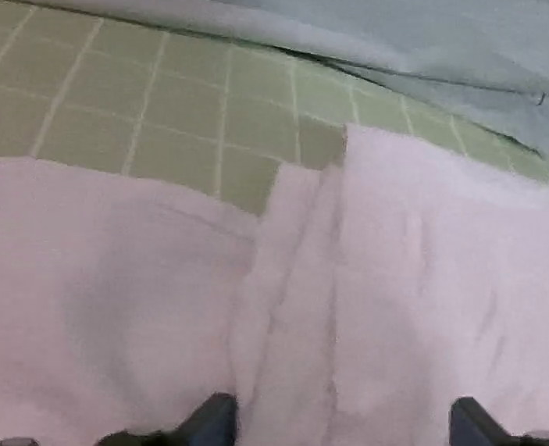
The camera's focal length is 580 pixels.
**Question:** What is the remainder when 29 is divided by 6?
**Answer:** The remainder is 5, because 6 times 4 is 24 and 29 minus 24 is 5.

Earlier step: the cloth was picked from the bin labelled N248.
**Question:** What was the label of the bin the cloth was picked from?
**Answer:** N248

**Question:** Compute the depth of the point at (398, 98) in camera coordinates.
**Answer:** 37.2 centimeters

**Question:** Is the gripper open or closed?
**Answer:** Open

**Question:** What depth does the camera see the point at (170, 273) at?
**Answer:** 18.0 centimeters

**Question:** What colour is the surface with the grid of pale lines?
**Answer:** Olive green

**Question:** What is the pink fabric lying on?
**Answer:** The pink fabric is lying on a green surface with a grid of pale lines.

